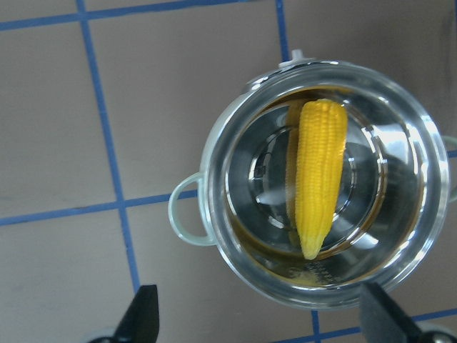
Can you estimate how wide the corn at (323, 126) actually is (centimetres)? Round it. Say it as you would aloud.
Five centimetres.
What's the depth of the corn at (323, 126) in this frame (centimetres)? Round it. Say it as you would aloud.
Thirty-five centimetres.
What's the end-to-end length of the corn at (323, 126) (centimetres)? Round it. Say it as you would aloud.
Eighteen centimetres.
